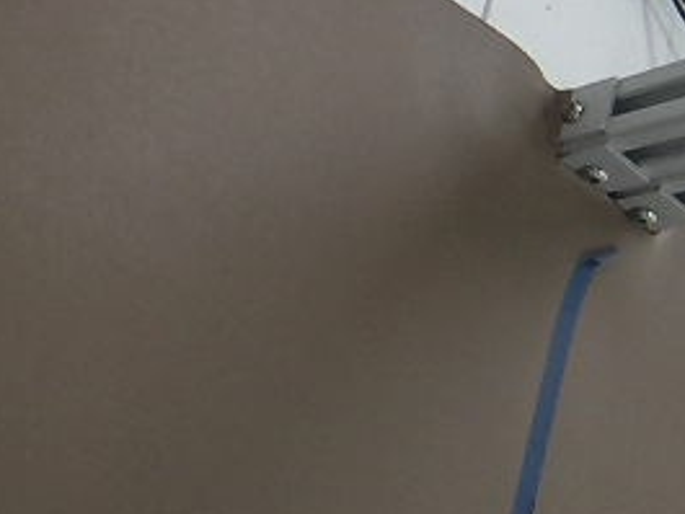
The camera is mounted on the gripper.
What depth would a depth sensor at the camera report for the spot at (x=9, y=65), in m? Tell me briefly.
The spot at (x=9, y=65) sits about 0.33 metres away.
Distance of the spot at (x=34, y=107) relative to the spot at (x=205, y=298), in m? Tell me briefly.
About 0.08 metres, straight-line.
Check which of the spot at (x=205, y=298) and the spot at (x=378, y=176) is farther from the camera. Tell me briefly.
I'd go with the spot at (x=378, y=176).
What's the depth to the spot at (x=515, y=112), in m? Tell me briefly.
Depth: 0.48 metres.
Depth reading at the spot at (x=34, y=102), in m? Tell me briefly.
Approximately 0.34 metres.
